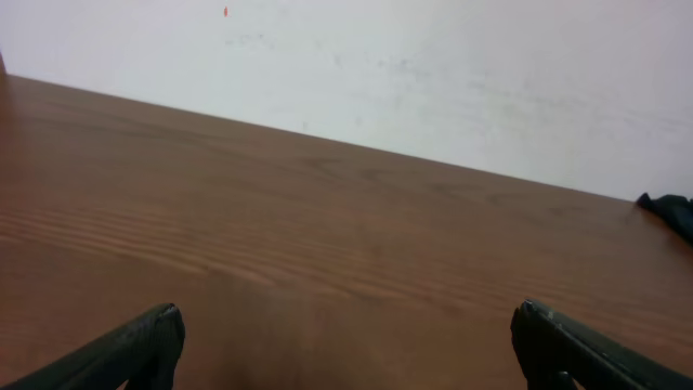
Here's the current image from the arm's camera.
In this image, the depth of point 664,356 is roughly 342 millimeters.
The distance from point 63,235 to point 114,203 is 59 millimeters.
Point 419,87 and point 526,65 sit about 168 millimeters from each other.
For point 419,87 versus point 91,250, closer to the camera is point 91,250.
Point 526,65 has a depth from the camera of 547 millimeters.
The distance between the lens and point 63,235 is 314 millimeters.
